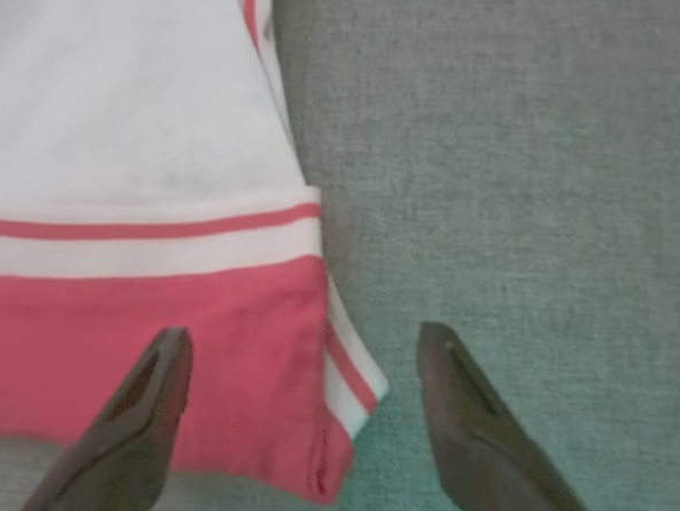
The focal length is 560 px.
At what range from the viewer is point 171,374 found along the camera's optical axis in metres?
0.09

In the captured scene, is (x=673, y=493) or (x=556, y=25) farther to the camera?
(x=556, y=25)

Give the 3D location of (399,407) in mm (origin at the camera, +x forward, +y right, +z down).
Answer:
(131, 14, 36)

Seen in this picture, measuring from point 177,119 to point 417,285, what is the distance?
0.07m

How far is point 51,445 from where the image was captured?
131 millimetres

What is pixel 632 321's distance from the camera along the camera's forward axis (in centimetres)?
13.5

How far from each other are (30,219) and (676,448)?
0.16 meters

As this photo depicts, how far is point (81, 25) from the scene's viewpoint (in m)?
0.14

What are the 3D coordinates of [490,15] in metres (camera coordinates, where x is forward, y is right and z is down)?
(0.153, 0.038, -0.062)

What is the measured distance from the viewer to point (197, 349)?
0.410ft

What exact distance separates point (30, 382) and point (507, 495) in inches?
4.28

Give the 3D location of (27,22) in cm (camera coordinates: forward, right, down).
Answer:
(14.5, -8.2, -6.1)

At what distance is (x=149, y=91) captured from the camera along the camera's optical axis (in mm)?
138

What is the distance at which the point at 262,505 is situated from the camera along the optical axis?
12.8cm

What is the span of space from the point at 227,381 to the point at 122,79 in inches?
3.12

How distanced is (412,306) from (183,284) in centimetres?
5.4

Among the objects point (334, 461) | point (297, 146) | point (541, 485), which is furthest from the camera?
point (297, 146)

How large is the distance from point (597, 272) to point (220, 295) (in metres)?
0.09

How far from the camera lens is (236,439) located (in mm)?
122

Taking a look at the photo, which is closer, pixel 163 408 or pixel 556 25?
pixel 163 408

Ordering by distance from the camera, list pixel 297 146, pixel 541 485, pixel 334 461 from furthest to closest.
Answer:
pixel 297 146 → pixel 334 461 → pixel 541 485

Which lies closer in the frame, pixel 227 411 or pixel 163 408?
pixel 163 408

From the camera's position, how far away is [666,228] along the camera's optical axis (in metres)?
0.14
